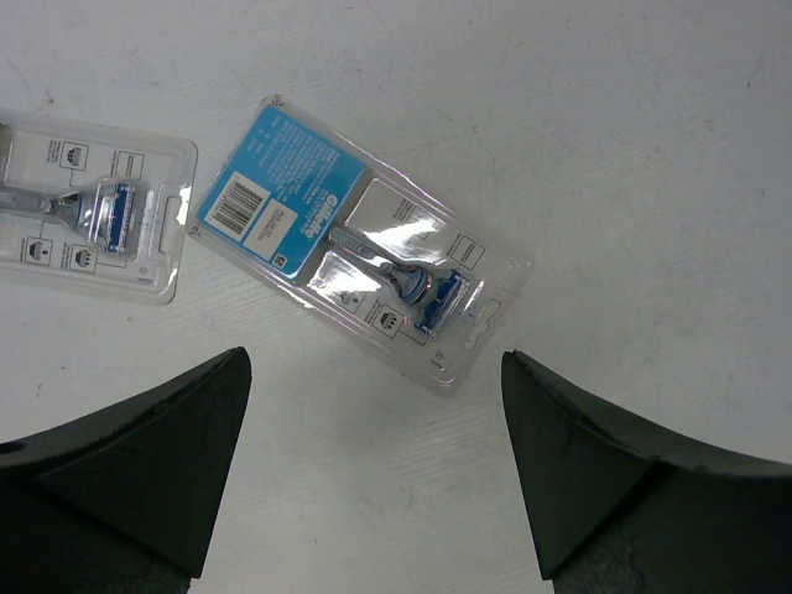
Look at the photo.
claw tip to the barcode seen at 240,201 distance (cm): 17.0
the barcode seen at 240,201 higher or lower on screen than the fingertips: higher
